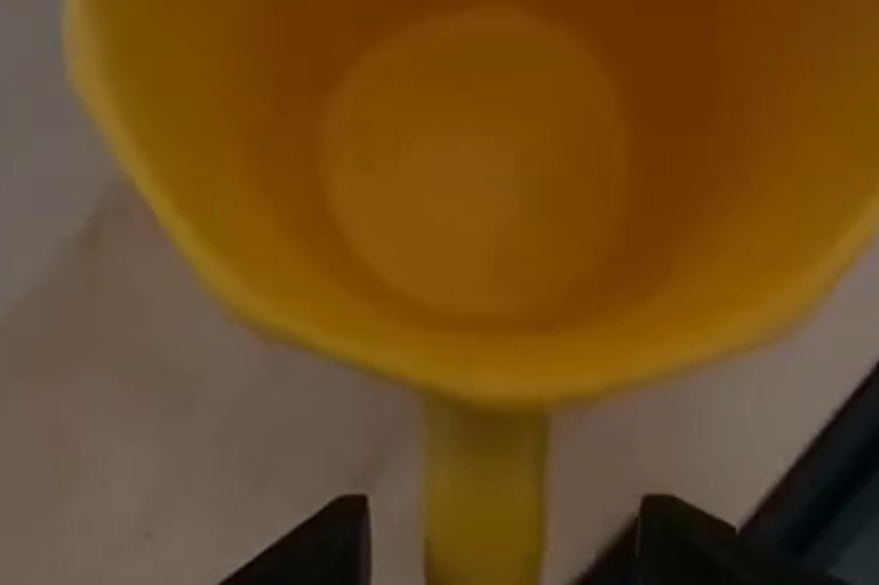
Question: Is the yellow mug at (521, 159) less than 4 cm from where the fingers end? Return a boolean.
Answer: false

